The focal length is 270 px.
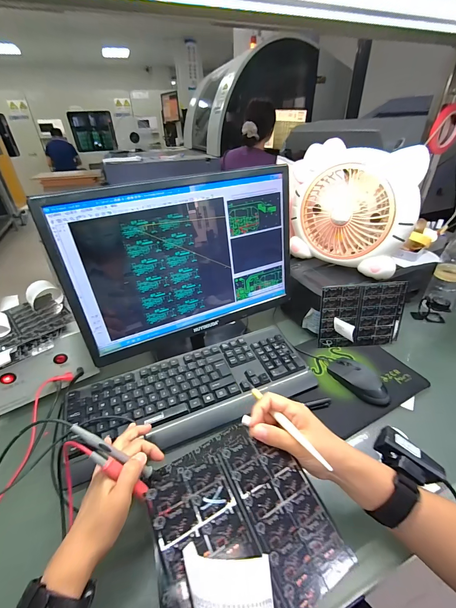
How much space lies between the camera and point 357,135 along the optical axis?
1503mm

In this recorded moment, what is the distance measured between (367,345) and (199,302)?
38.7cm

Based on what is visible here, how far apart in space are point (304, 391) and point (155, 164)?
2317 millimetres

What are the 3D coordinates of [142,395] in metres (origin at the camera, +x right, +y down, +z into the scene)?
(-0.148, 0.159, 0.469)

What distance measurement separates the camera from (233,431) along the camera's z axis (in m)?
0.44

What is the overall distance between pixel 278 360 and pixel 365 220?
0.35 metres

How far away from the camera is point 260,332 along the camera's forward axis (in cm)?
59.0

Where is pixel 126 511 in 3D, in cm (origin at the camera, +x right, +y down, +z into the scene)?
(-10.9, 22.4, 29.1)

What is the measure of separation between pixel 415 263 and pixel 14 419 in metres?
0.92

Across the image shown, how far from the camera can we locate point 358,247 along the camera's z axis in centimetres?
59.1

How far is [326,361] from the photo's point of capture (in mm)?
570

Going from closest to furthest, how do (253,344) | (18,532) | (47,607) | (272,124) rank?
(47,607) < (18,532) < (253,344) < (272,124)

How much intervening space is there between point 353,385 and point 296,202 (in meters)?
0.42

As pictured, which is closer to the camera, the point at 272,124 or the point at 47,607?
the point at 47,607

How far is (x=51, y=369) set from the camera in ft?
1.61

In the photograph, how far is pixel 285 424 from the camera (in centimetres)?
32.5

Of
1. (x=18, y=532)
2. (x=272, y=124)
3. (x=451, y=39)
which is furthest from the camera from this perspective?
(x=272, y=124)

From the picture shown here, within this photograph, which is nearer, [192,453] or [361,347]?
[192,453]

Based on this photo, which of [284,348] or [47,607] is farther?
[284,348]

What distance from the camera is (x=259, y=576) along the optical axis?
0.742 feet

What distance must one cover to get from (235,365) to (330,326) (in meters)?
0.23

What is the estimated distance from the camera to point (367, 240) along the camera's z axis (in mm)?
573

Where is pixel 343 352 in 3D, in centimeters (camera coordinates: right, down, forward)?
(25.2, 10.7, 58.8)
